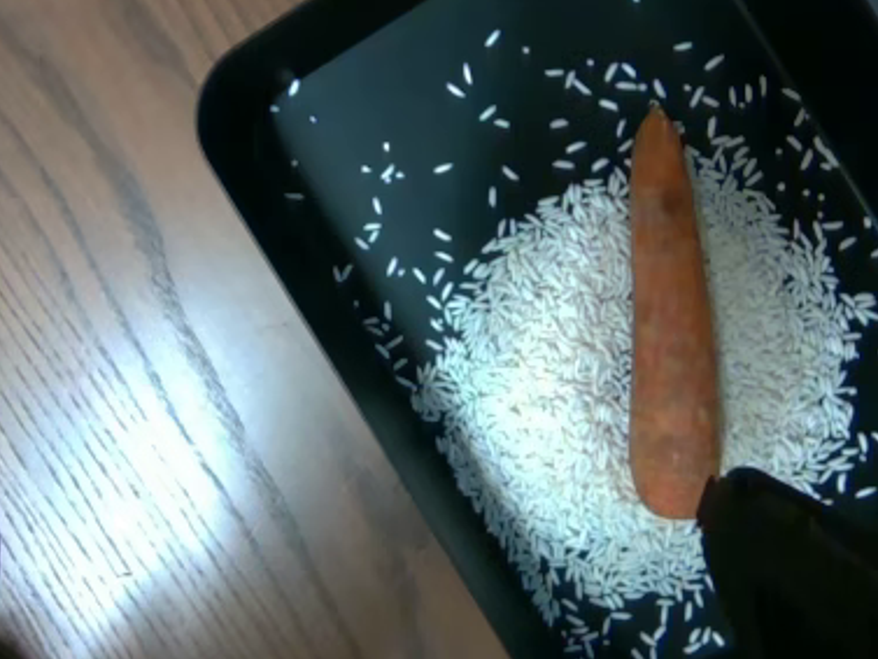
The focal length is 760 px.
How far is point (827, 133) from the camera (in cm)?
24.8
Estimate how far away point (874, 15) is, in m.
0.220
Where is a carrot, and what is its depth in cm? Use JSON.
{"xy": [676, 394], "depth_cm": 23.2}
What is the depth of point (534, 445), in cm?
26.0
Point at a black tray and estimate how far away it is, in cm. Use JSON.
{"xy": [811, 38], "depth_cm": 23.7}
